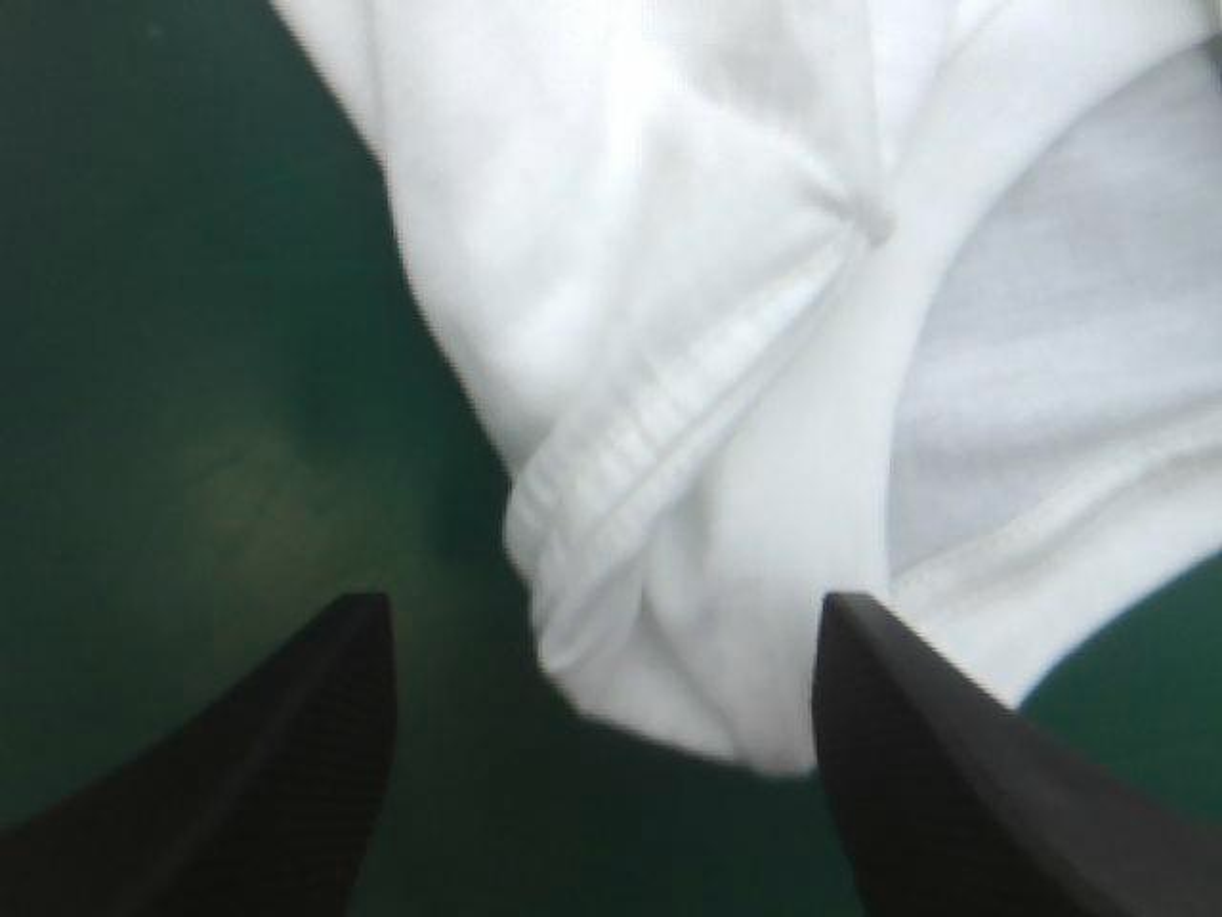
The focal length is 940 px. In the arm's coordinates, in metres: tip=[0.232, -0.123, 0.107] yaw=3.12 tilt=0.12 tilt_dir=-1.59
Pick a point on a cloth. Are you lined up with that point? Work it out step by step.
Cloth: pixel (690, 220)
Where the gripper would land: (614, 617)
Gap right in the image: about 0.011 m
Gap up in the image: about 0.054 m
Image right, in the arm's axes = (cos(yaw), sin(yaw)) = (cos(3.12), sin(3.12)) = (-1.000, 0.022)
Image up, in the arm's axes = (-sin(yaw), cos(yaw)) = (-0.022, -1.000)
Move = gap right * image right + gap up * image up = 0.011 * (-1.000, 0.022) + 0.054 * (-0.022, -1.000) = (-0.012, -0.054) m
New position = tip + move = (0.232, -0.123) + (-0.012, -0.054) = (0.220, -0.177) m
Distance to move = sqrt((-0.012)^2 + (-0.054)^2) = 0.055 m
Lined up (within 0.02 m)? 0.055 >= 0.02, so no
